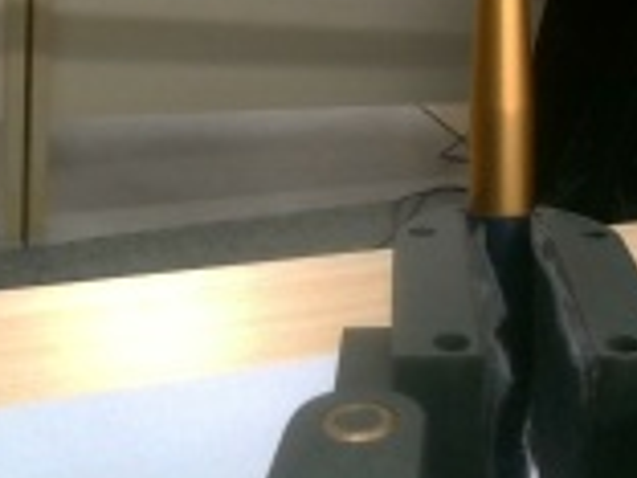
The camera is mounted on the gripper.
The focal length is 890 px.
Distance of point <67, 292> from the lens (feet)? 1.4
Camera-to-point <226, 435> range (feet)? 1.1
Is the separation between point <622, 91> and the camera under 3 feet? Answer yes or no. No.
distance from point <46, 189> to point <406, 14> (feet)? 2.4
